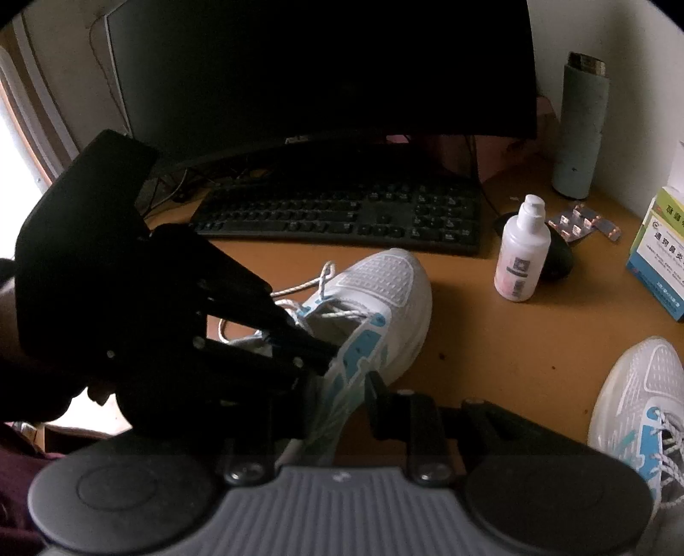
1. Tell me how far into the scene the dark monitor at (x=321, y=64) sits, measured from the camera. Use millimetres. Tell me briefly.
The dark monitor at (x=321, y=64) appears at a camera distance of 271 mm.
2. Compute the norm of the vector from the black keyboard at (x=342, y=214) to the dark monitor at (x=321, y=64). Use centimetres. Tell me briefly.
distance from the black keyboard at (x=342, y=214) to the dark monitor at (x=321, y=64) is roughly 18.5 cm
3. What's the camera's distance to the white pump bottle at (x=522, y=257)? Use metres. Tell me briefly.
The white pump bottle at (x=522, y=257) is at a depth of 0.239 m.
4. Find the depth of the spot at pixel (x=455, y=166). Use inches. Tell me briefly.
Measured from the camera, the spot at pixel (x=455, y=166) is 16.4 in away.
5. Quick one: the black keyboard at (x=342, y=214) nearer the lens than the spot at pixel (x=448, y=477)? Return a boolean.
false
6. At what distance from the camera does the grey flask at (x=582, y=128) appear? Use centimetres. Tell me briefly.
In this image, the depth of the grey flask at (x=582, y=128) is roughly 27.5 cm.
